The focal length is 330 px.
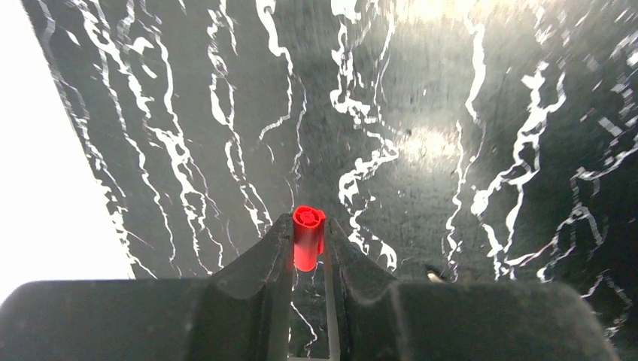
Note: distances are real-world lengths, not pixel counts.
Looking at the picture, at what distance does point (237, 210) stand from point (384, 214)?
5.23 inches

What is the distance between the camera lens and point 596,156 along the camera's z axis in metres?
0.230

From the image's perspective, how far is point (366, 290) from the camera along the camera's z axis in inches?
1.54

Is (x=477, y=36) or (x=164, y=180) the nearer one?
(x=477, y=36)

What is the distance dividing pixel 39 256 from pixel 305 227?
1.063ft

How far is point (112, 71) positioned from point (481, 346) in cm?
32.3

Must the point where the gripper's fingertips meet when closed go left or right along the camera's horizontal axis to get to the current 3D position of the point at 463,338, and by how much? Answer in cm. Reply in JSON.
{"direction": "right", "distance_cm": 1.6}

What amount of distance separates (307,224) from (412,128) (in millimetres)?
152

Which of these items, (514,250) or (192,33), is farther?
(514,250)

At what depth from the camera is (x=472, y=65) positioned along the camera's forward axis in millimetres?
222

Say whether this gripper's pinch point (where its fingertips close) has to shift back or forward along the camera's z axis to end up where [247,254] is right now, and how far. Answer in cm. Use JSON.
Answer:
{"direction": "back", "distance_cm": 5.3}

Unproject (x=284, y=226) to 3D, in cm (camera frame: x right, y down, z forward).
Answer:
(-1.1, 1.7, 12.6)

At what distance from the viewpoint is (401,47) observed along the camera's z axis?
226mm

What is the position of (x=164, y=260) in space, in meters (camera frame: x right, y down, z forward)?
(-0.158, 0.082, 0.343)

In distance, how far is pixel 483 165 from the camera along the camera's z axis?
0.809ft

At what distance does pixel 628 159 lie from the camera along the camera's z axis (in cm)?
22.7

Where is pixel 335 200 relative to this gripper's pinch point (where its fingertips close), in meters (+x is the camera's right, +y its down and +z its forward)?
(0.021, -0.003, 0.131)

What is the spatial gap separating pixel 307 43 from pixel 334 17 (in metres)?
0.026

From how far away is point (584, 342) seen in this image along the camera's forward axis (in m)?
0.030

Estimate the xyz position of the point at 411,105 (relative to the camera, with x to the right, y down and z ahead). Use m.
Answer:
(0.072, -0.058, 0.240)

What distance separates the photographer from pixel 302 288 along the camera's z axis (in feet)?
1.064

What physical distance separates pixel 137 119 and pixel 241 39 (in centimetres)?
12.1

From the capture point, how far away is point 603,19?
0.200m

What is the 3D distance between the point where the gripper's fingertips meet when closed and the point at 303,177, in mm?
130

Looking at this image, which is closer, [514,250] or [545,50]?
[545,50]
